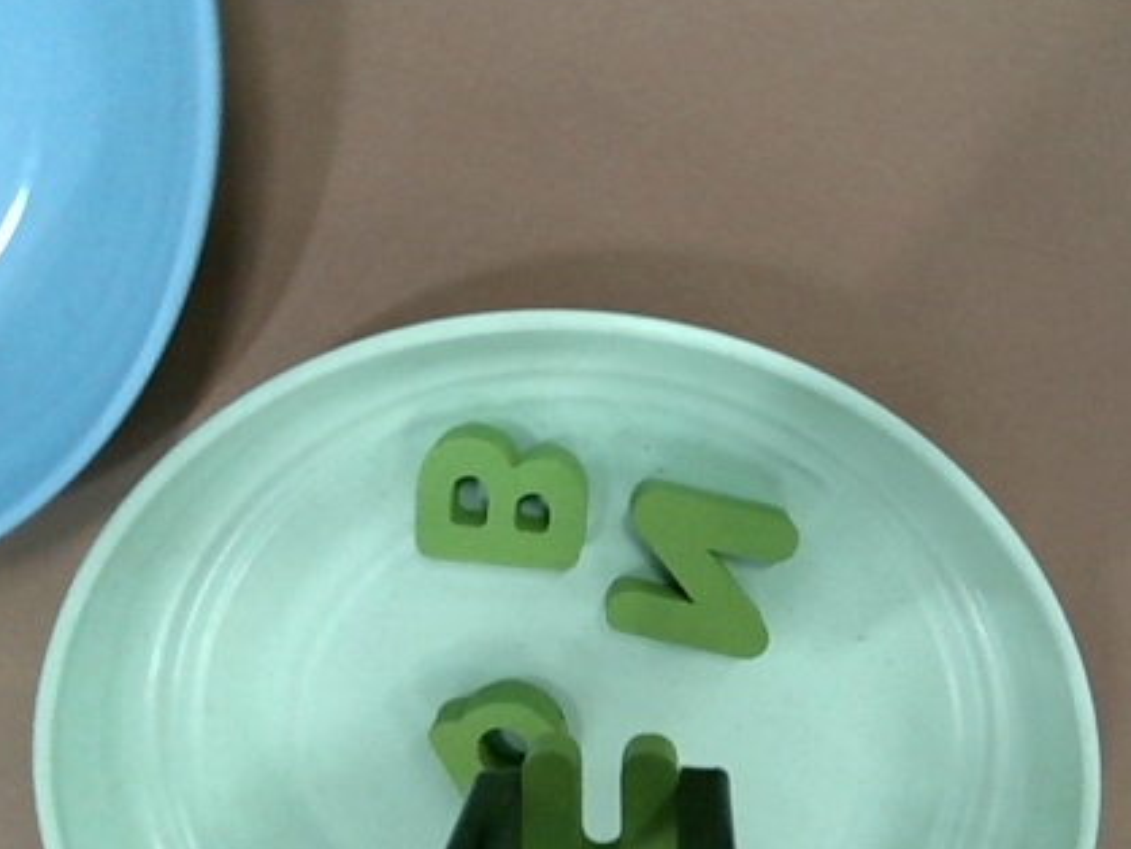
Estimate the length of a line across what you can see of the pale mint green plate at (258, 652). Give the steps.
Physical size ~ 17.8 cm
Opposite edges: (54, 639), (1069, 633)
Apparent size = sqrt((1069 - 54)**2 + (639 - 633)**2) = 1015 px
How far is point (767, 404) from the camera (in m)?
0.18
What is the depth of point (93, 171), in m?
0.18
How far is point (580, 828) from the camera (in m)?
0.15
